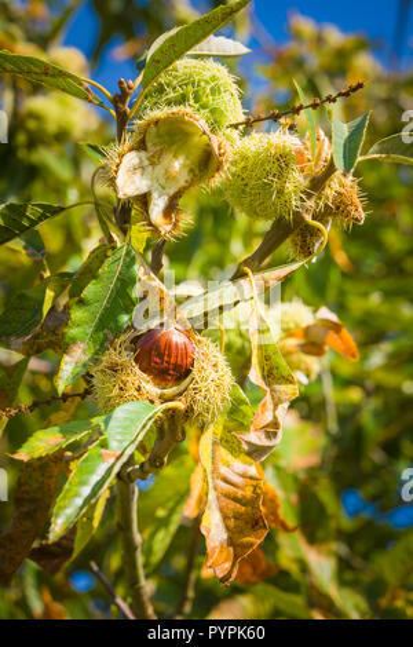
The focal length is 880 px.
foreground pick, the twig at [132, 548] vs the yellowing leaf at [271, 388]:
the yellowing leaf
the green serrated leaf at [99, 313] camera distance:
16.1 inches
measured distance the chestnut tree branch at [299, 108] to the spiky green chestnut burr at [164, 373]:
5.5 inches
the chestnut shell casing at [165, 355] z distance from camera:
16.0 inches
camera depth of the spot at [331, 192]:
17.3 inches
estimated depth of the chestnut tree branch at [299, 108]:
16.4 inches
